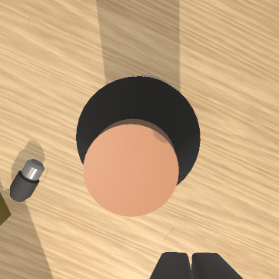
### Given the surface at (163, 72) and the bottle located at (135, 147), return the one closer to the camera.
Pretty sure it's the bottle located at (135, 147).

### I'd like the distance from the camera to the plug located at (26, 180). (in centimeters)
Looks like 28.6cm.

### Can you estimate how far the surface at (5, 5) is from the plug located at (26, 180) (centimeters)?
Straight line: 13.8cm.

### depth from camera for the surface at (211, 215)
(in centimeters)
30.5cm from the camera.

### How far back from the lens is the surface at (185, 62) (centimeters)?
28.2cm or so.

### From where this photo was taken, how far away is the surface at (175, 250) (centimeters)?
Around 31.2cm.

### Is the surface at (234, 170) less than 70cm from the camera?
Yes.

